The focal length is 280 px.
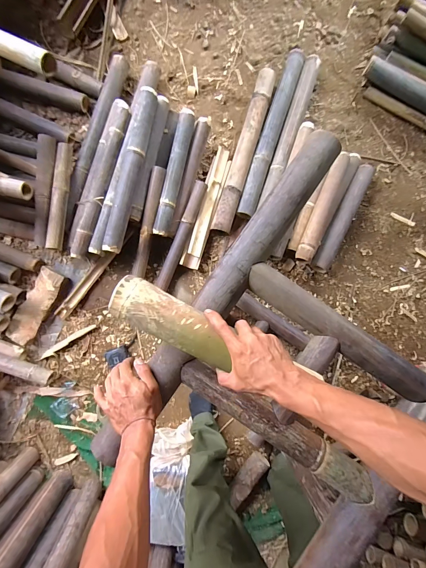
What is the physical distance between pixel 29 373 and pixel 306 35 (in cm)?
175.2

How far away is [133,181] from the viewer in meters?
0.993

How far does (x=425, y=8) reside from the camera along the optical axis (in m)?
1.020

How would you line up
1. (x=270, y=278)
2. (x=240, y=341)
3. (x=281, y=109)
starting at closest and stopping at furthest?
1. (x=240, y=341)
2. (x=270, y=278)
3. (x=281, y=109)

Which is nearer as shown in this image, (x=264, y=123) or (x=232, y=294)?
(x=232, y=294)

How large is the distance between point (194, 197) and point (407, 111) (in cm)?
99.2

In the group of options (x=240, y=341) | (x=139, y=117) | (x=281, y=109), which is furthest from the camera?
(x=281, y=109)

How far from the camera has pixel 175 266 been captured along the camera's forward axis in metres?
1.105

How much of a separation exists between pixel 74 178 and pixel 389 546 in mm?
1829

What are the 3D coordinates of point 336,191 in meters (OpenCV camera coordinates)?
(0.476, -0.358, 1.075)

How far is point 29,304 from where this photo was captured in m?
1.055

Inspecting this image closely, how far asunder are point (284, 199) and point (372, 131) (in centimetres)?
101.0

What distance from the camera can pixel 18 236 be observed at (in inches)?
42.62

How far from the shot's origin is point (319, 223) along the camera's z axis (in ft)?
3.483

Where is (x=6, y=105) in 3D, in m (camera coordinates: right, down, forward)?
(-0.771, -0.665, 1.036)

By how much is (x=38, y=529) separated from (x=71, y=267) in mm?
861

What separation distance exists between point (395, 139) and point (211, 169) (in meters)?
0.814

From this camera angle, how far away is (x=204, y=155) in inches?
46.04

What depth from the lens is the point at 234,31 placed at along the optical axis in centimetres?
118.5

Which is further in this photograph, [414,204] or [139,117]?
[414,204]

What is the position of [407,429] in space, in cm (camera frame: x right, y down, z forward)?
(20.5, 15.4, 29.3)

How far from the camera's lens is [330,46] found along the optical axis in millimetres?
1201

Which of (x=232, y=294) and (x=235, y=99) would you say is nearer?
(x=232, y=294)
